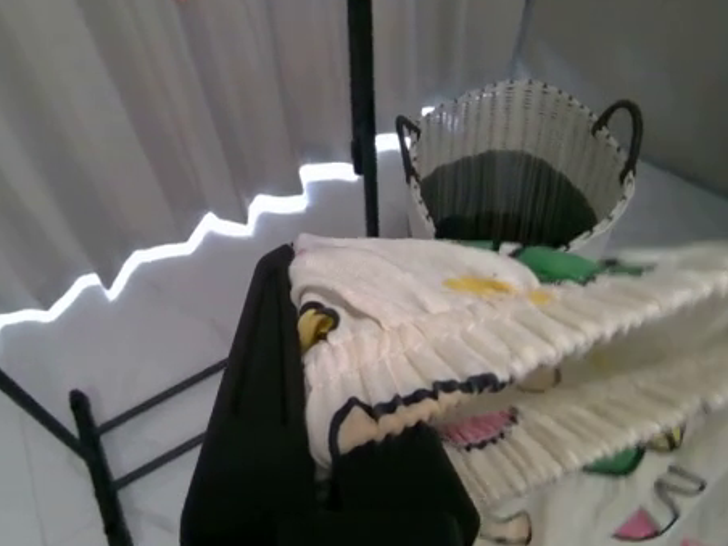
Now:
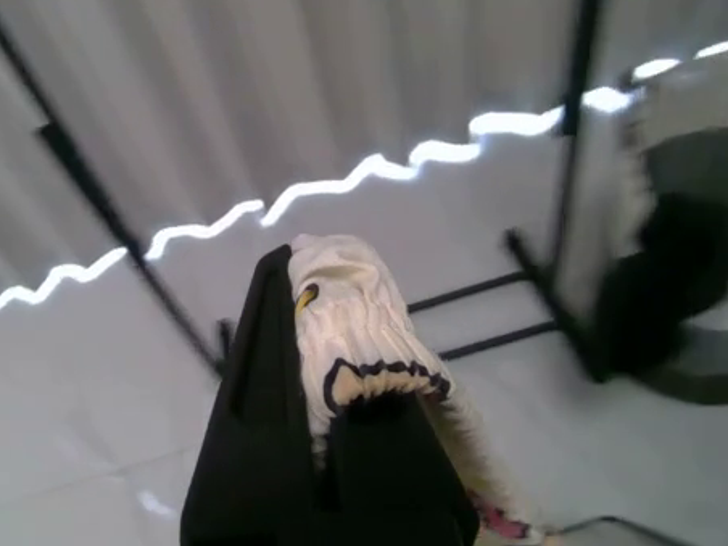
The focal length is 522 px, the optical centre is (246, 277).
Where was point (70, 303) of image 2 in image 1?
out of view
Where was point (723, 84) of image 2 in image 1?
[467, 126]
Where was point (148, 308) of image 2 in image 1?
out of view
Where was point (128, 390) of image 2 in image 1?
out of view
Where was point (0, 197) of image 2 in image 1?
out of view
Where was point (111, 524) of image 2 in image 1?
out of view
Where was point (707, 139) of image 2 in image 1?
[465, 168]
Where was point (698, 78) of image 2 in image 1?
[449, 122]
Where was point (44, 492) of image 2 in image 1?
out of view
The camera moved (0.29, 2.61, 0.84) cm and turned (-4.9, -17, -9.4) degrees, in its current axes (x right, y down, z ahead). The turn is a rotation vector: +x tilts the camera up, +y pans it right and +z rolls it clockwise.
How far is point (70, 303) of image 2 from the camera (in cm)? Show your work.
Same point in image 1: out of view, so can't triangulate
Estimated depth ≈ 153.8 cm
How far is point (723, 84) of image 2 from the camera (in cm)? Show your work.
Same point in image 1: (467, 126)
Lens distortion: too large to triangulate
Estimated depth ≈ 81.8 cm
